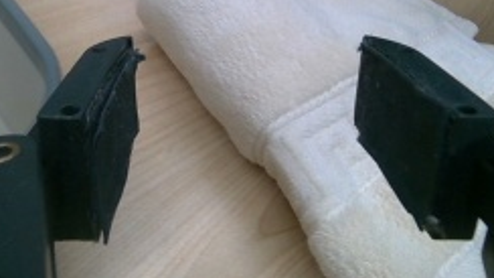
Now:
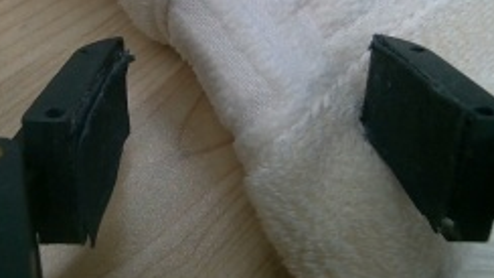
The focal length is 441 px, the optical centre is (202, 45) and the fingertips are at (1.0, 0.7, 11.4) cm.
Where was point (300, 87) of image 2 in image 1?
[335, 190]
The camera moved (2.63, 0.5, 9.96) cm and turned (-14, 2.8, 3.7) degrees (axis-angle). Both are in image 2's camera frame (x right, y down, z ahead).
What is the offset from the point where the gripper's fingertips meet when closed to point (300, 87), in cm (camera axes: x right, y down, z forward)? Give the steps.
In image 1: (335, 190)
Lens distortion: small, but the parallax is too slight for a reliable depth
Depth: about 9.1 cm
Right of the camera = (x - centre x) * depth / focal length = (300 - 202) * 9.1 / 441 = 2.0 cm
Down from the camera = (y - centre y) * depth / focal length = (87 - 45) * 9.1 / 441 = 0.9 cm
From the fingertips = (right, down, depth) - fingertips = (2.0, 0.9, 9.1) - (1.0, 0.7, 11.4) = (1.0, 0.2, -2.3) cm
Between the fingers? yes
